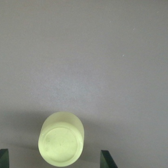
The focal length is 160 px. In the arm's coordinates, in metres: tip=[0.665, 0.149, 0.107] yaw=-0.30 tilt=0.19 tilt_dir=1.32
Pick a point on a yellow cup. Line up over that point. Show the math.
Yellow cup: at (61, 143)
Where the gripper would land: (57, 147)
Gap right in the image ≈ 0.006 m
Gap up in the image ≈ 0.005 m
Image right, in the arm's axes = (cos(yaw), sin(yaw)) = (cos(-0.30), sin(-0.30)) = (0.955, -0.296)
Image up, in the arm's axes = (-sin(yaw), cos(yaw)) = (0.296, 0.955)
Move = gap right · image right + gap up · image up = 0.006 · (0.955, -0.296) + 0.005 · (0.296, 0.955) = (0.007, 0.003) m
Goal = tip + move = (0.665, 0.149) + (0.007, 0.003) = (0.672, 0.152) m
Length of the move = √(0.007² + 0.003²) = 0.008 m
Lined up already (within 0.02 m)? 0.008 < 0.02, so yes
